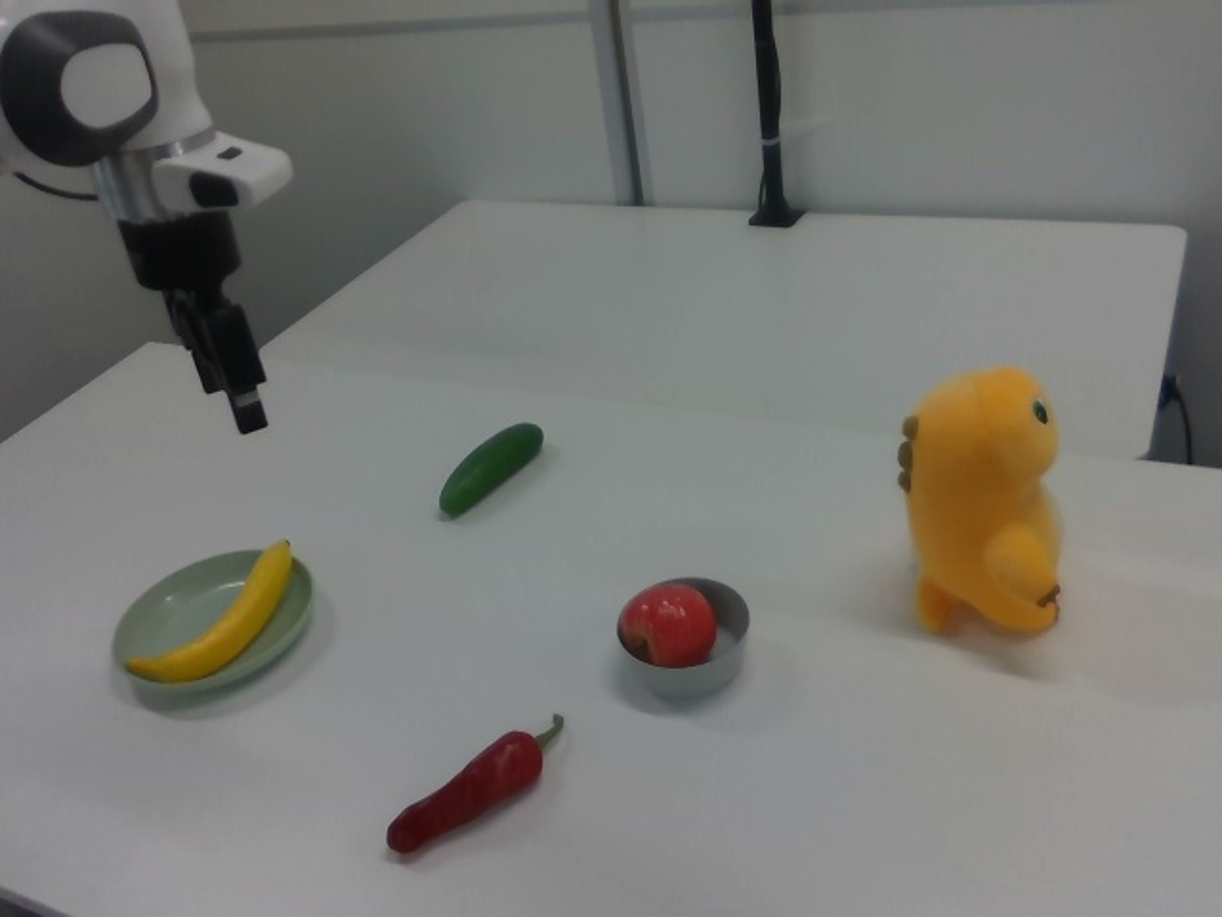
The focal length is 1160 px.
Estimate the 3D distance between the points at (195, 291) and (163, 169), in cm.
9.1
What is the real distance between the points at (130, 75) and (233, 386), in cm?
21.8
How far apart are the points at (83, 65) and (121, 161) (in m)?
0.10
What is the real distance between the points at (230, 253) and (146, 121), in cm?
11.6
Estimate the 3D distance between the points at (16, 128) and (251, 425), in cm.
26.7
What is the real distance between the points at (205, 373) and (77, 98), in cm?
29.2
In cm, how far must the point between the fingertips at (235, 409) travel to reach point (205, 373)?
4.8
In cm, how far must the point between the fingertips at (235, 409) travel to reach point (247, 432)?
4.9
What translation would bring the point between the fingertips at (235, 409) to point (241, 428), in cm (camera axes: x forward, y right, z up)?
-4.4, 1.8, -1.6
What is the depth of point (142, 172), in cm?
77.1
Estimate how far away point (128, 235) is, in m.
0.81
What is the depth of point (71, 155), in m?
0.69
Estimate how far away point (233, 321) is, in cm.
81.5
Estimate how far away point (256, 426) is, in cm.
86.8
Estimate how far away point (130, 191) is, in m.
0.78
